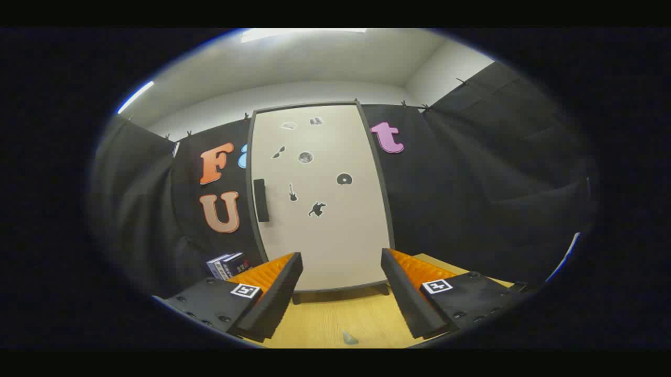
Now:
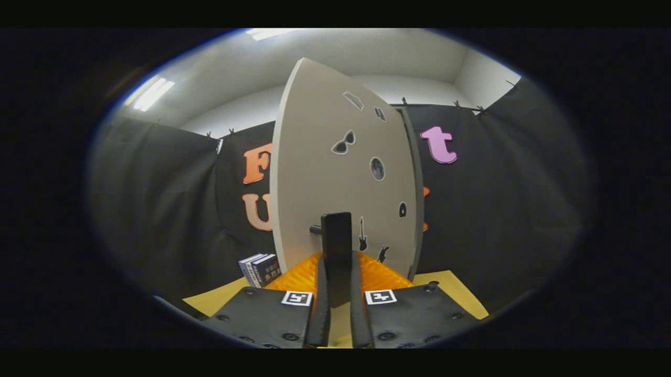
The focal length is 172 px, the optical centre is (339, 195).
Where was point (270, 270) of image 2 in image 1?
[241, 269]
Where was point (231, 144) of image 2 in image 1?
[188, 146]
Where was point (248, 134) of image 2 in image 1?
[203, 136]
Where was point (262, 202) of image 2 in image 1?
[221, 202]
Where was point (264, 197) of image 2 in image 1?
[223, 196]
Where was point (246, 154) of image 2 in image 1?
[203, 155]
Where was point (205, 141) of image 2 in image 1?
[164, 143]
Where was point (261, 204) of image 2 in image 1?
[220, 204]
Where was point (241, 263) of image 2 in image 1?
[209, 263]
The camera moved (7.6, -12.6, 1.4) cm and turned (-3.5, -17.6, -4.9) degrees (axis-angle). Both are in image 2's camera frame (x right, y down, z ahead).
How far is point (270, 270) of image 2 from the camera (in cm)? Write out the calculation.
In image 1: (241, 269)
Lens distortion: too large to triangulate
Estimated depth ~ 79.2 cm
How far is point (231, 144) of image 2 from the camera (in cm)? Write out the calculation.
In image 1: (188, 146)
Lens distortion: too large to triangulate
Estimated depth ~ 129.2 cm
